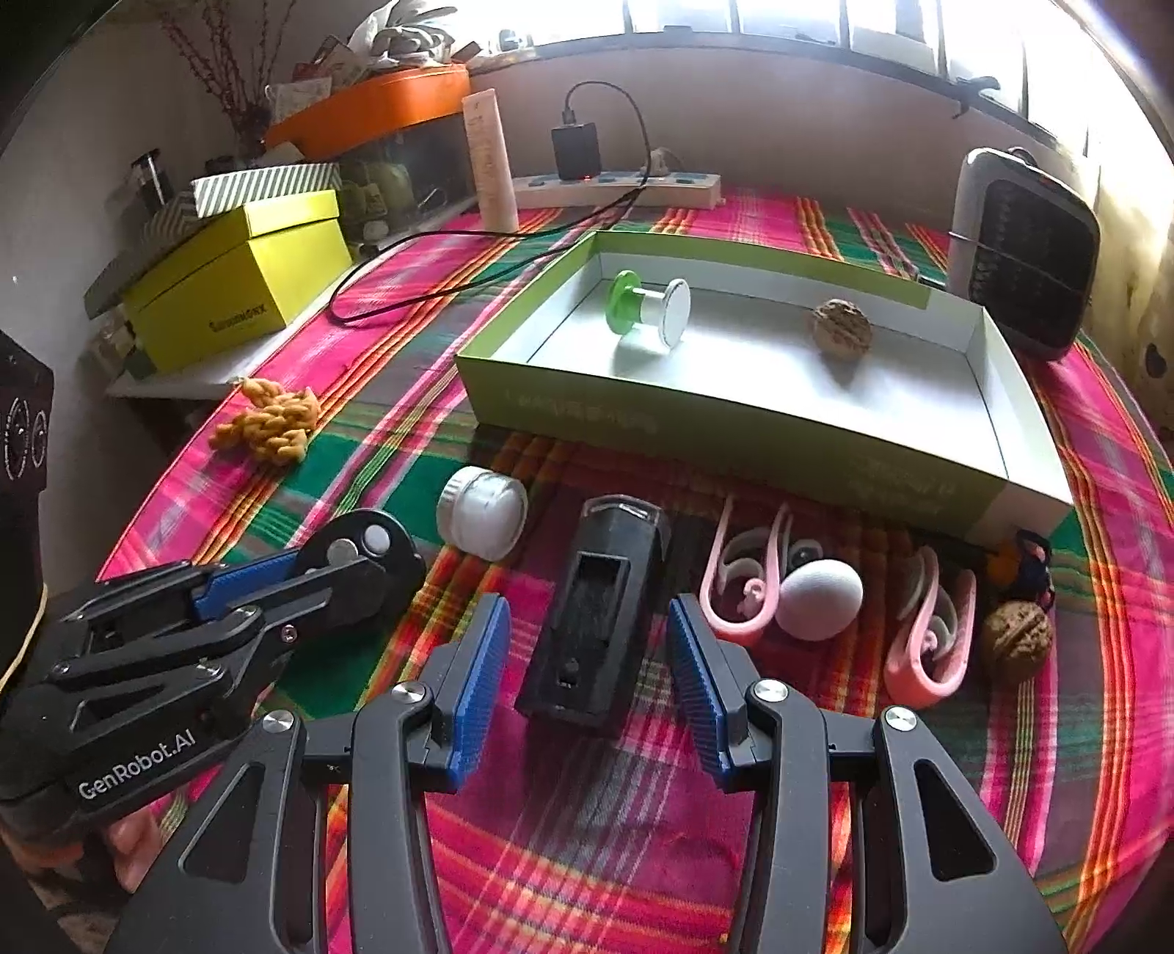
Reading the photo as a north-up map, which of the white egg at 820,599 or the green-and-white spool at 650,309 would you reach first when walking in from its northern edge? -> the green-and-white spool
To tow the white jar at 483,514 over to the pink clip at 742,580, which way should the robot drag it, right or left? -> right
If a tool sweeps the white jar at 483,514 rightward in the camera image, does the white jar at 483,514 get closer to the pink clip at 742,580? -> yes
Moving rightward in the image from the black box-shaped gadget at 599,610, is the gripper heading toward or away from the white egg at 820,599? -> toward
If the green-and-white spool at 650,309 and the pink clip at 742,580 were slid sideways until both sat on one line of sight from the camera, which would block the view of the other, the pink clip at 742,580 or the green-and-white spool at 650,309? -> the pink clip
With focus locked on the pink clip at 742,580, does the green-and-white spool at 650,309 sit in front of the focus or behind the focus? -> behind the focus
